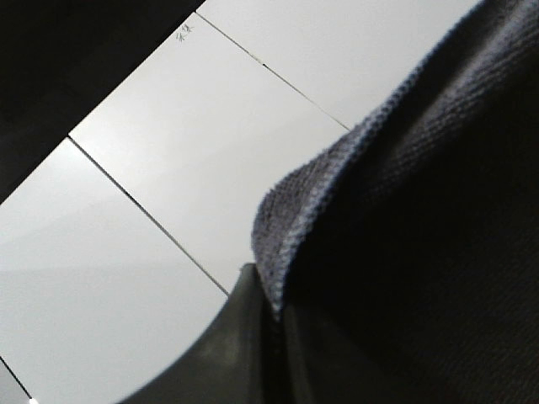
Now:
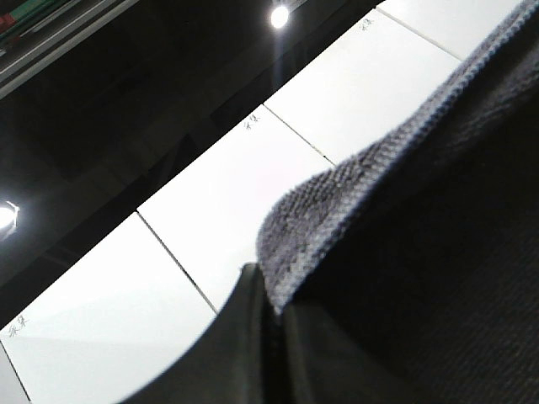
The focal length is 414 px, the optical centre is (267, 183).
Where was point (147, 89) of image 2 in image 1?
[82, 16]
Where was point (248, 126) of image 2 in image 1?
[181, 37]
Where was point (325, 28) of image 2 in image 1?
out of view
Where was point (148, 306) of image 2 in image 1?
[94, 232]
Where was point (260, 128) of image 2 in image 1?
[195, 39]
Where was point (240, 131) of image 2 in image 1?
[173, 43]
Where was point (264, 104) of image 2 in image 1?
[196, 12]
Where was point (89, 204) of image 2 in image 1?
[37, 147]
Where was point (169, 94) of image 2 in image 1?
[107, 20]
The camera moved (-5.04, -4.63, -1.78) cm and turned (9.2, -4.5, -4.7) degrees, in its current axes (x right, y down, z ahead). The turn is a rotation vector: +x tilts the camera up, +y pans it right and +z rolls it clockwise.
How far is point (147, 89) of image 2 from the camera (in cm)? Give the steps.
Same point in image 1: (82, 16)
Lens distortion: small
Corrected for the turn = (82, 16) rotated by (-9.2, 4.5, 4.7) degrees = (138, 81)
Shift in x = 138 - 147 = -9 px, too small to triangulate
Depth: about 295.8 cm
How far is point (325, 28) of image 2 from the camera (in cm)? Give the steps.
Same point in image 1: out of view, so can't triangulate
Depth: about 322.3 cm
